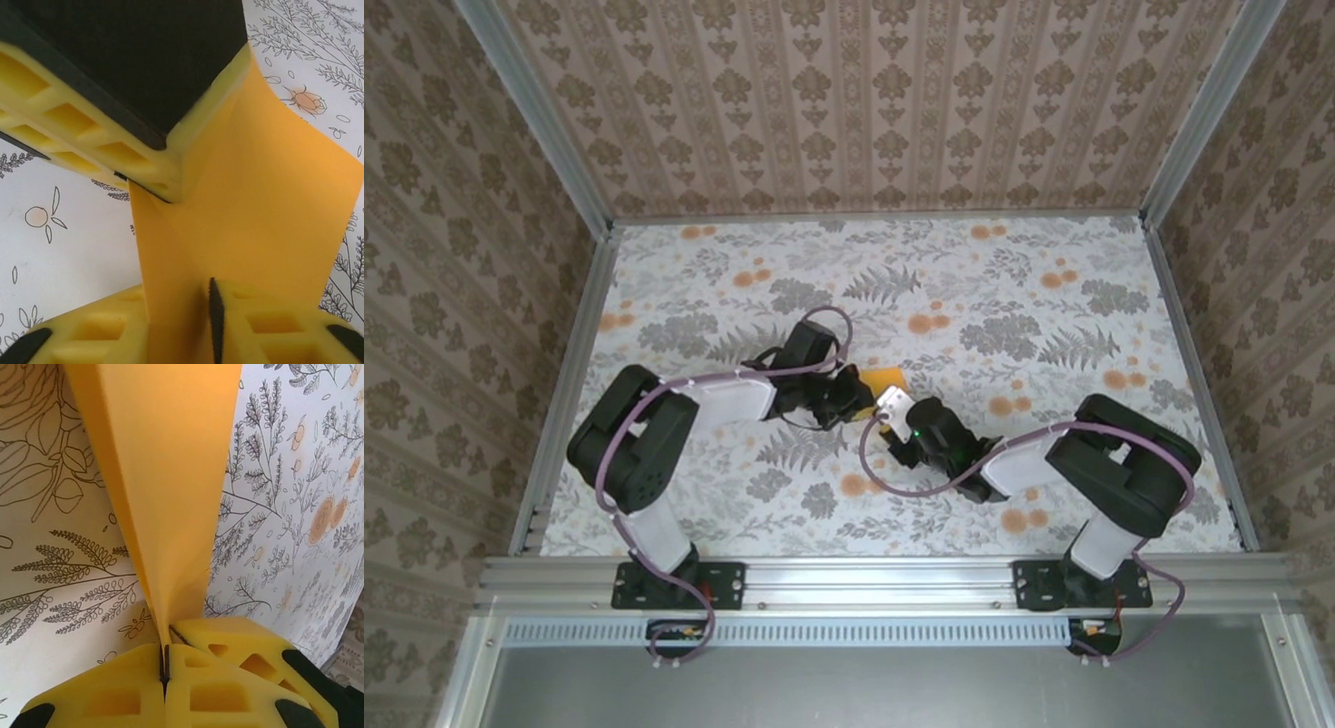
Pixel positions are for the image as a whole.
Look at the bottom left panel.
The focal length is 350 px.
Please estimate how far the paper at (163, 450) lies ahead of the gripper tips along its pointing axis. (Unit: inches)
1.5 inches

